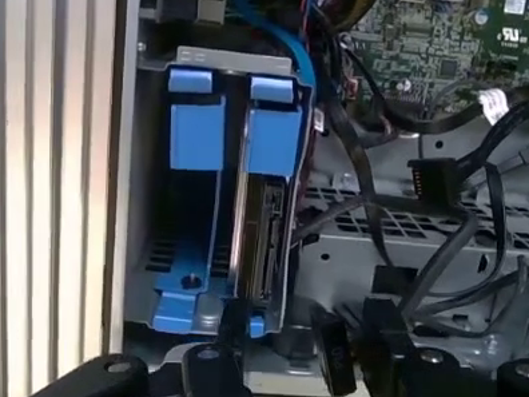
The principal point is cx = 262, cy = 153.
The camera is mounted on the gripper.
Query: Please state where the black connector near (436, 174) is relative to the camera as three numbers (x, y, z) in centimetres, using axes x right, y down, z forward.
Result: (5.3, 0.6, 16.0)
